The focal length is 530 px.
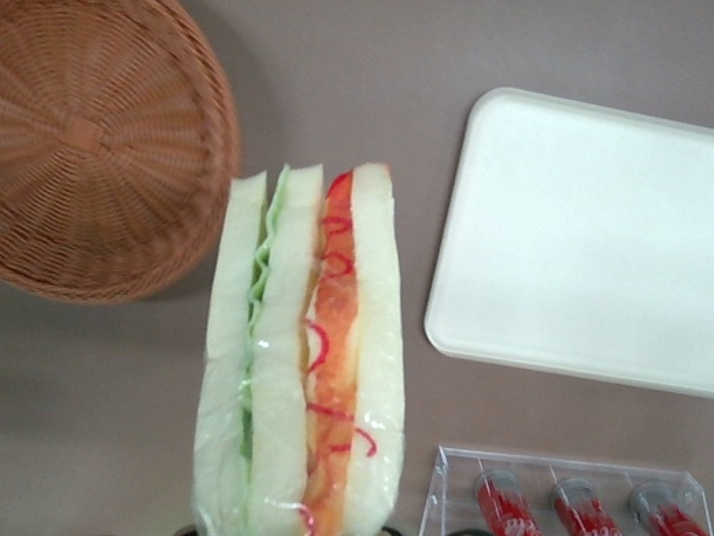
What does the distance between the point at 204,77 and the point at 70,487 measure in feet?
1.62

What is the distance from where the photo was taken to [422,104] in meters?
0.50

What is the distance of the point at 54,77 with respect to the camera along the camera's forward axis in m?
0.48

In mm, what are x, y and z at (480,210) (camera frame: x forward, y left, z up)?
(524, -122, 56)

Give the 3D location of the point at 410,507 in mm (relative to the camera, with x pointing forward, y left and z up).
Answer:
(620, -64, -287)

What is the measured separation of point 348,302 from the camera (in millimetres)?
131

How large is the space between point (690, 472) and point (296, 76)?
2.049ft

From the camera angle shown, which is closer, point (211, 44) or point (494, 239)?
point (211, 44)

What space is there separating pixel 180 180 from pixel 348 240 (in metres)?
0.41

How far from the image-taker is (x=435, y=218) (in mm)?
529

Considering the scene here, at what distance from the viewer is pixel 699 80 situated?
0.49m

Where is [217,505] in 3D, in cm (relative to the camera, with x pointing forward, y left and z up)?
(10.8, 2.9, -4.9)

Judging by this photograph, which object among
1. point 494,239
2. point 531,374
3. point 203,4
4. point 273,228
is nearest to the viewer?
point 273,228

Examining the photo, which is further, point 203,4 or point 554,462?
point 554,462

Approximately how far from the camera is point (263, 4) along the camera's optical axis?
0.48 meters

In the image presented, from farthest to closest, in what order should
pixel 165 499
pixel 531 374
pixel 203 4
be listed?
1. pixel 165 499
2. pixel 531 374
3. pixel 203 4

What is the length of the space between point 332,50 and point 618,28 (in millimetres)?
261

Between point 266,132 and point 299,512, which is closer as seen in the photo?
point 299,512

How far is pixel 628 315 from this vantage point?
0.55 metres

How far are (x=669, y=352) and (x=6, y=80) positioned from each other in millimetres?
705

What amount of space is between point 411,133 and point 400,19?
3.88 inches

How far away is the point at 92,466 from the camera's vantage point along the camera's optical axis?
60.8cm

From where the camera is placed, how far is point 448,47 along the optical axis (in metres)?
0.49
